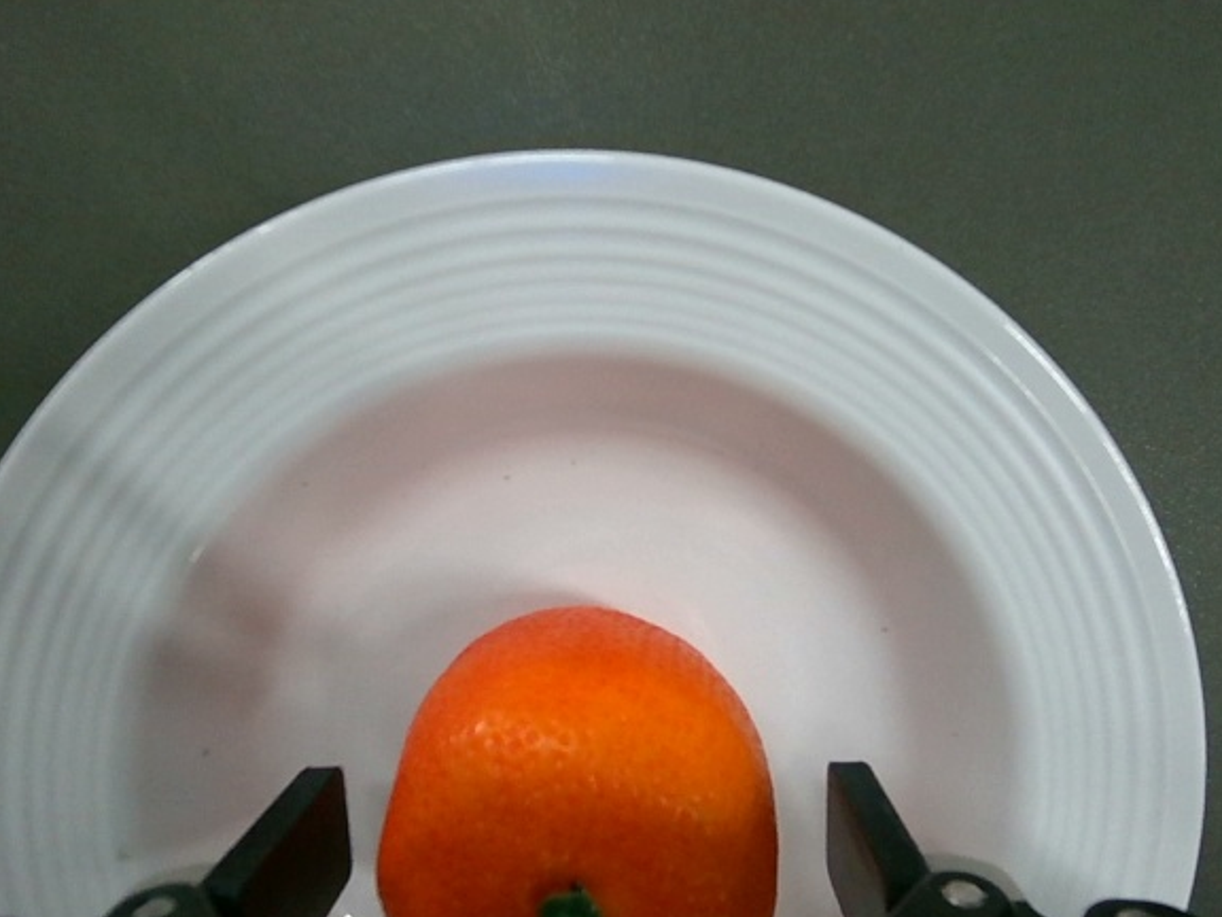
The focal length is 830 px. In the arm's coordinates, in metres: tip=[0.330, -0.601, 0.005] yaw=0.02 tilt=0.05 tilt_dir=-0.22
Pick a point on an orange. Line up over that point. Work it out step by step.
Orange: pixel (578, 811)
Going straight down, the gripper lands at: (591, 819)
Gap right in the image ≈ -0.002 m
Gap up in the image ≈ 0.022 m
Image right, in the arm's axes = (cos(yaw), sin(yaw)) = (cos(0.02), sin(0.02)) = (1.000, 0.020)
Image up, in the arm's axes = (-sin(yaw), cos(yaw)) = (-0.020, 1.000)
Move = gap right × image right + gap up × image up = -0.002 × (1.000, 0.020) + 0.022 × (-0.020, 1.000) = (-0.002, 0.022) m
New position = tip + move = (0.330, -0.601) + (-0.002, 0.022) = (0.328, -0.579) m
Length of the move = √((-0.002)² + 0.022²) = 0.022 m
Lined up before the move (within 0.02 m)? 0.022 ≥ 0.02, so no
